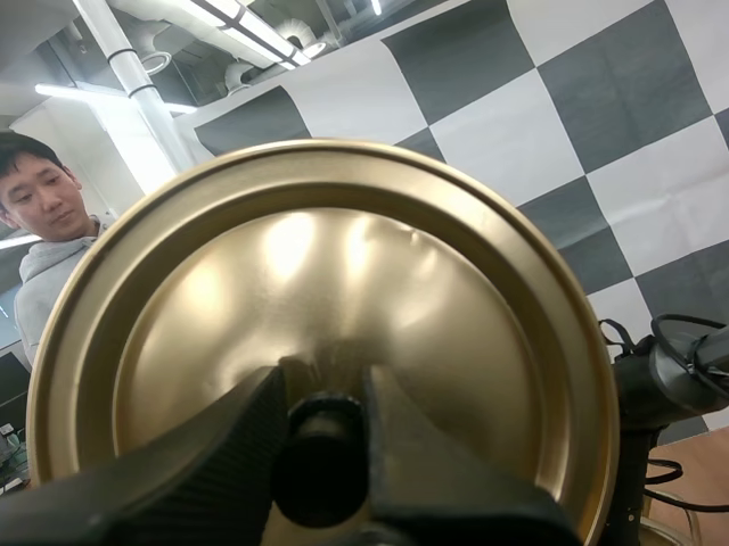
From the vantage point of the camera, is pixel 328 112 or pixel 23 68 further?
pixel 23 68

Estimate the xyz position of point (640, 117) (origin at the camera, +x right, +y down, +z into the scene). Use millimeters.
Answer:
(342, -197, 559)

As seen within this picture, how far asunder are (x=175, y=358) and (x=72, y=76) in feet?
13.185

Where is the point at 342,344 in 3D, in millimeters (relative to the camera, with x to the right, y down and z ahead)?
(-10, 23, 143)

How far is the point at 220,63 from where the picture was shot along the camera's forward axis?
4163mm

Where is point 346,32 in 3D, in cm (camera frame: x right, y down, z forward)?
(-28.2, -263.8, 483.4)

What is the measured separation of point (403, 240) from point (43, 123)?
16.319 feet

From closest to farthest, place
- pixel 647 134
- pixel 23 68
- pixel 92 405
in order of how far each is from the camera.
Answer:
pixel 92 405, pixel 647 134, pixel 23 68

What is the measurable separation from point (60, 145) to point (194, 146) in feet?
13.932

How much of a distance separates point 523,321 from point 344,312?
2.34 inches

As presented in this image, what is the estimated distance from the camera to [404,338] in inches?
5.69

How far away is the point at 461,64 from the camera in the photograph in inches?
23.51

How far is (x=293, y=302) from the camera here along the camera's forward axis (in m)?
0.144

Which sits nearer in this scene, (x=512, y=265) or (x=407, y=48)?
(x=512, y=265)

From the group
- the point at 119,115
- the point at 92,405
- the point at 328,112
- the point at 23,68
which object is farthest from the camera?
the point at 119,115

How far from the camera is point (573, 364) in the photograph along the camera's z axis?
141 millimetres

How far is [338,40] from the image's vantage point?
4.860 meters

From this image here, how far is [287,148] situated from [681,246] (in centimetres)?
61.9

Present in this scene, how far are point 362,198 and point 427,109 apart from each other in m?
0.520

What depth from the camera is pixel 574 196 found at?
601 millimetres

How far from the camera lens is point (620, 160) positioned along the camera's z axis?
1.896 ft

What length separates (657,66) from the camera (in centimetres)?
54.1
